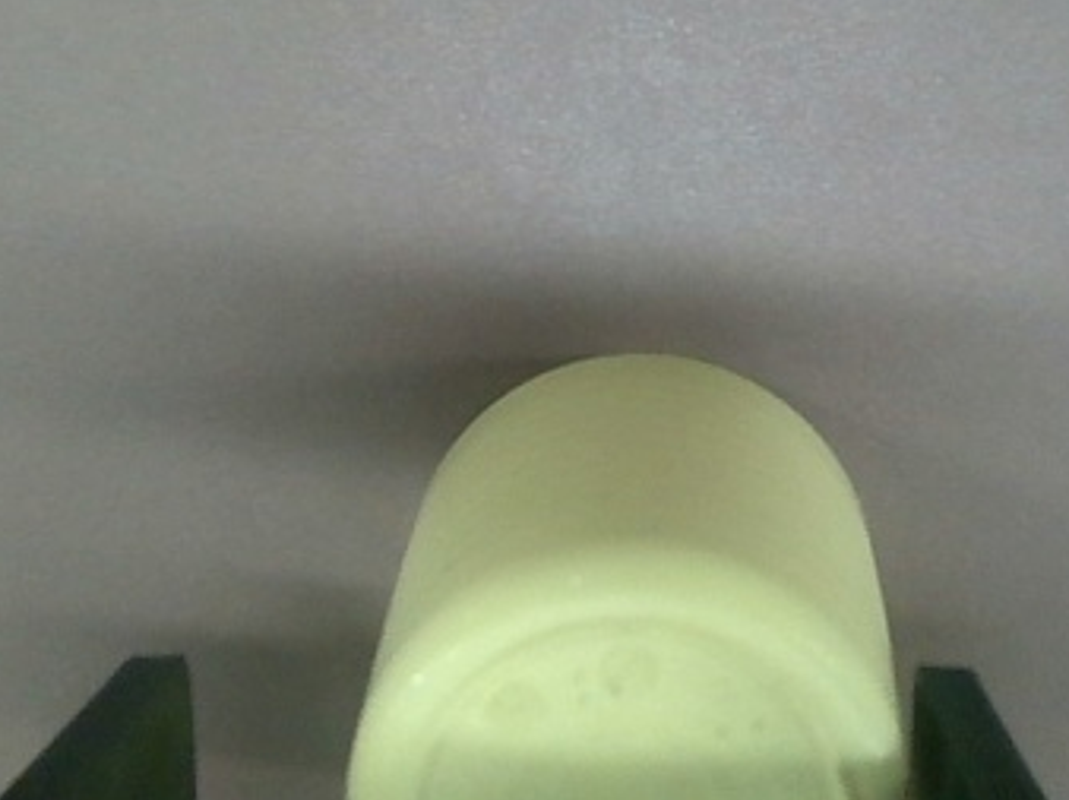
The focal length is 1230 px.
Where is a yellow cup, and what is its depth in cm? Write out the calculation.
Position in the image: (624, 782)
Edges: (371, 681), (893, 681)
Size in the image = 893 - 371 = 522 px
Actual size: about 5.2 cm
Depth = focal length * actual size / size in the image = 1230 * 5.2 / 522 = 12.3 cm
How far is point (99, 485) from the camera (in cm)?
19.9
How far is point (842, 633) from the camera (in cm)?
12.1
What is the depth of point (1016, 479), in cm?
19.8
